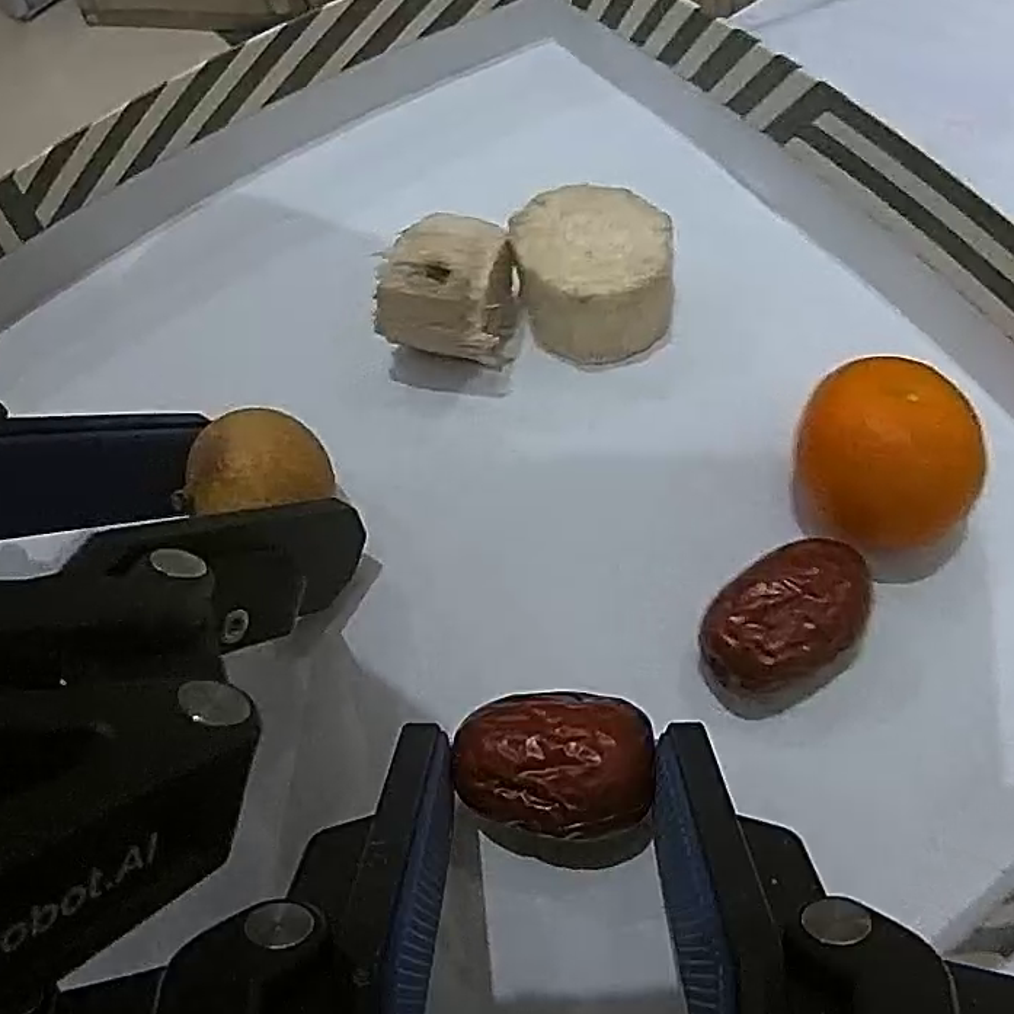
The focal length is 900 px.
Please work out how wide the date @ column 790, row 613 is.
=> 0.8 inches.
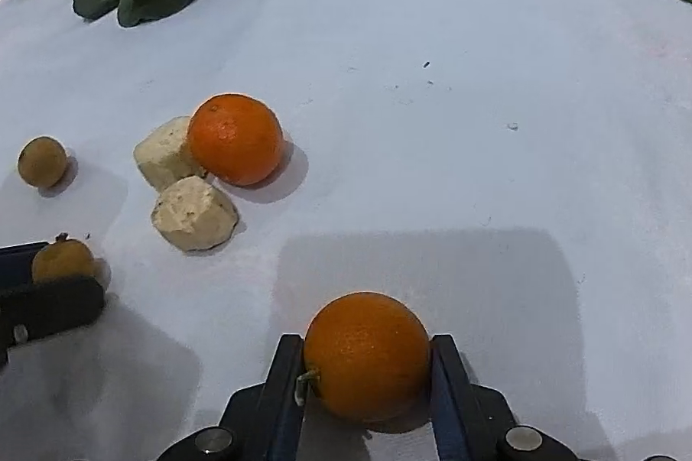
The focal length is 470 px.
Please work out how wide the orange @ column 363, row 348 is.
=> 1.1 inches.
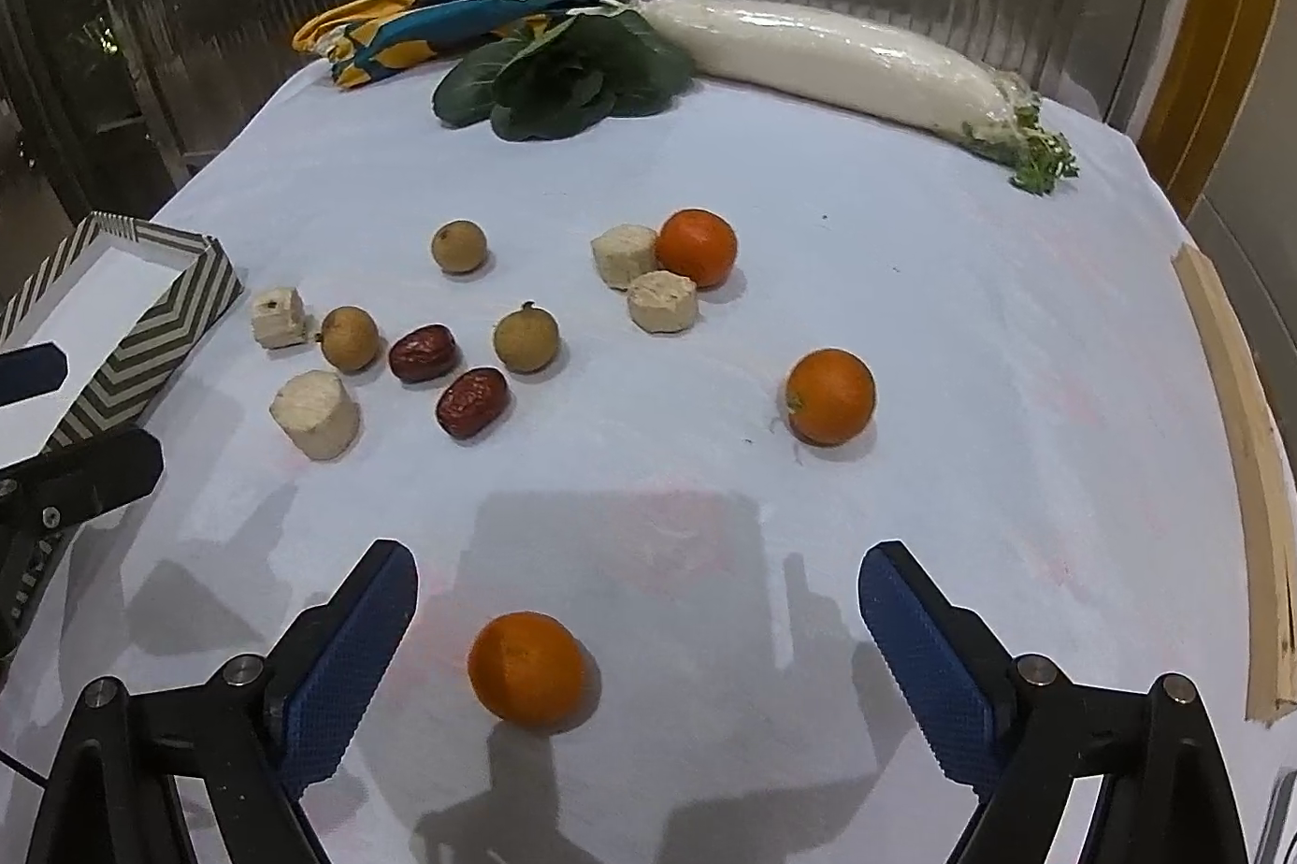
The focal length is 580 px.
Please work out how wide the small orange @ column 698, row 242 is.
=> 1.3 inches.
